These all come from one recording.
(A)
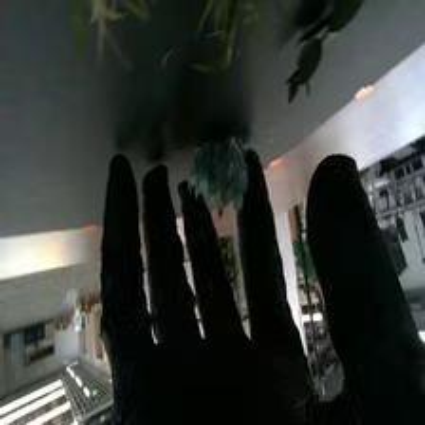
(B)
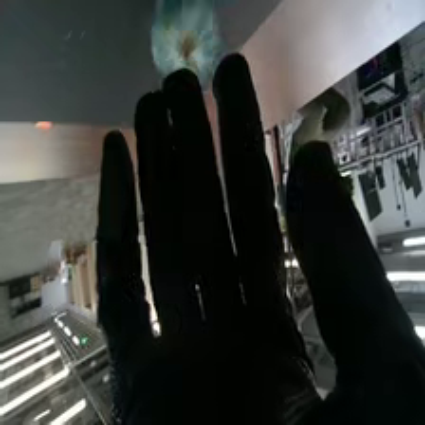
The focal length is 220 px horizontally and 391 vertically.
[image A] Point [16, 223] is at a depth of 0.17 m.
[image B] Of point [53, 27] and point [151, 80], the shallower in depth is point [53, 27].
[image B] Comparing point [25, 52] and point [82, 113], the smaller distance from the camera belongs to point [25, 52].
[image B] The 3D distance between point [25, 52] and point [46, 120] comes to 0.07 m.
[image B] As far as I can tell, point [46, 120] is 0.21 m from the camera.
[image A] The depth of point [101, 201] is 0.18 m.
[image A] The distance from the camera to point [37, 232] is 0.19 m.
